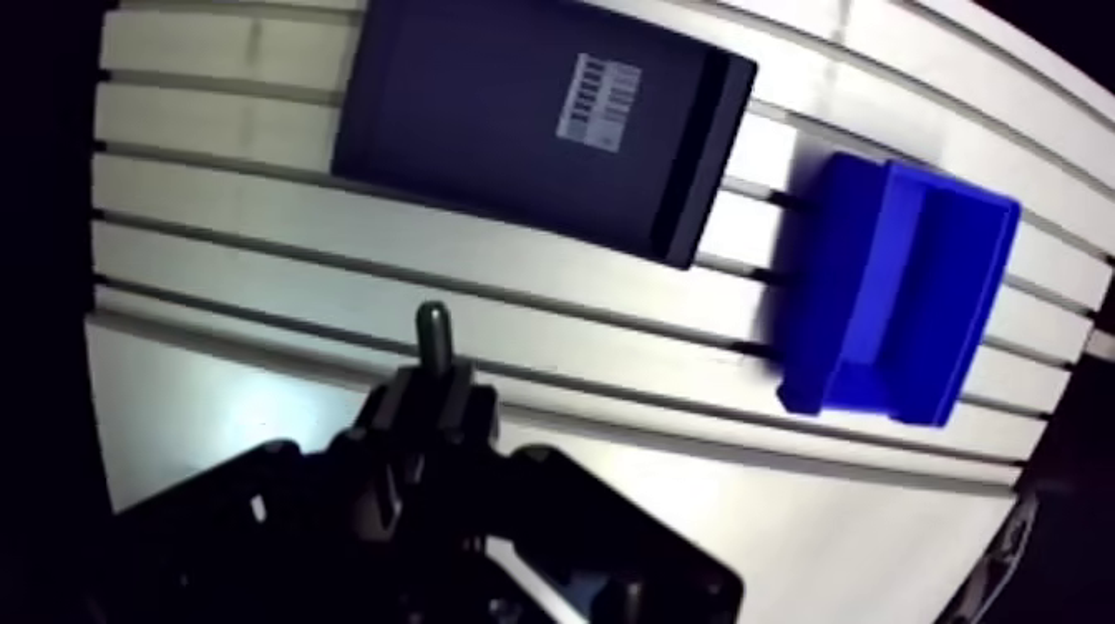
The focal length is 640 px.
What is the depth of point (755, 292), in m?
0.39
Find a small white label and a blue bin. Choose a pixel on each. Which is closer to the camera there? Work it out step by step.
Small white label: at (601, 93), depth ≈ 33.7 cm
Blue bin: at (911, 233), depth ≈ 37.2 cm
Depths: 33.7 < 37.2
Closer to the camera: small white label
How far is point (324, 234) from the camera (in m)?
0.37
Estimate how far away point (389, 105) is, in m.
0.34
